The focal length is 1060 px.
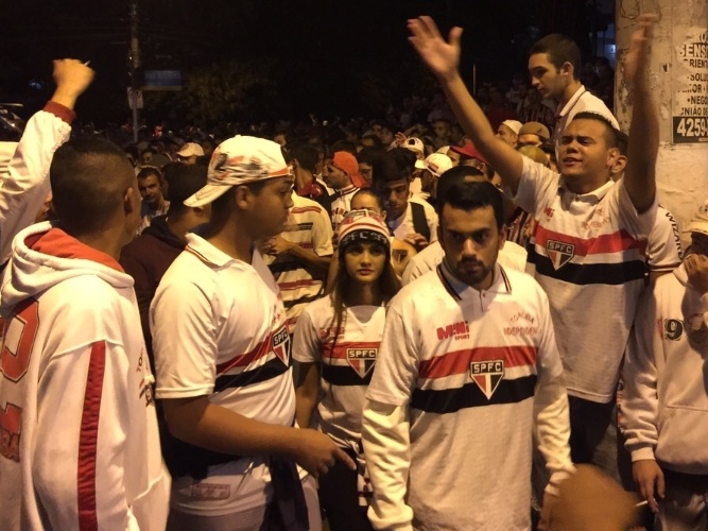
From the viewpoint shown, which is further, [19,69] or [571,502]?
[19,69]

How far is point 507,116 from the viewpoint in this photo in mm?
14522

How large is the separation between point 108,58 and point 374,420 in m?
42.2

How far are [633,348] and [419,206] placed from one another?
3310 mm

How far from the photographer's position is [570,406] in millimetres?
4917

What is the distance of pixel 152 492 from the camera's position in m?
3.46

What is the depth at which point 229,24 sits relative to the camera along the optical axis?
120ft

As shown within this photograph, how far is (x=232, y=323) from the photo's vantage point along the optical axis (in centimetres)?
395

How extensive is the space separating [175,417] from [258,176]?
3.21ft

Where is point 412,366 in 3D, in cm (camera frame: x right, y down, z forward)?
(23, 39, 411)

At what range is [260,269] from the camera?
14.0 ft

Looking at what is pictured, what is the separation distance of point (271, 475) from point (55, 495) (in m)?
1.28

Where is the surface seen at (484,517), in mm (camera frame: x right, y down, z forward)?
(505, 976, 4109)

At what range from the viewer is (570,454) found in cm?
476

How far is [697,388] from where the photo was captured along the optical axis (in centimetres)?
464

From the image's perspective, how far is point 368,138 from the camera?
1520 centimetres

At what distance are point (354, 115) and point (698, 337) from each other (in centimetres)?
3061

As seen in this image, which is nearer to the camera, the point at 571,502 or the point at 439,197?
the point at 571,502

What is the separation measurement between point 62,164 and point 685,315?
2.75 m

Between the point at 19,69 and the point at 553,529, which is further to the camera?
the point at 19,69

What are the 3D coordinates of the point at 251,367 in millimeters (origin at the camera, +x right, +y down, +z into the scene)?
(-392, 390, 4039)

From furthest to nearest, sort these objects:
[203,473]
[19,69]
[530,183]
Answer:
[19,69] → [530,183] → [203,473]

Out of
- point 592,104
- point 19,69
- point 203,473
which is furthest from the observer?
point 19,69
